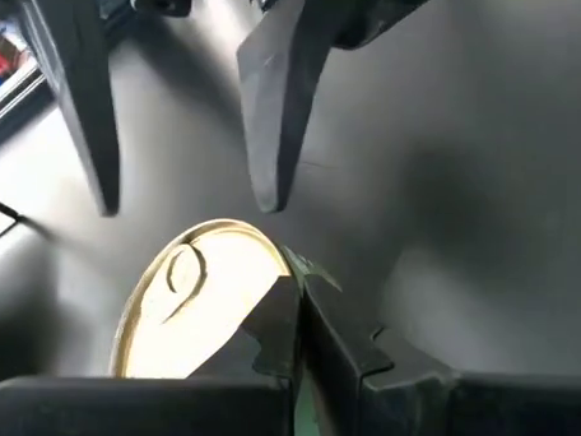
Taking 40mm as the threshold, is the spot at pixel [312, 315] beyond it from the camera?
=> yep
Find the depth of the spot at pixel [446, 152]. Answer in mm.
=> 184
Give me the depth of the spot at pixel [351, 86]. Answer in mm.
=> 233
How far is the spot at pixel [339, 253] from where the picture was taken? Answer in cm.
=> 18.3
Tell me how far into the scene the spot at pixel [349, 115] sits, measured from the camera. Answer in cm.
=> 22.2
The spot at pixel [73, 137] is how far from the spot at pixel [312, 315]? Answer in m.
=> 0.074
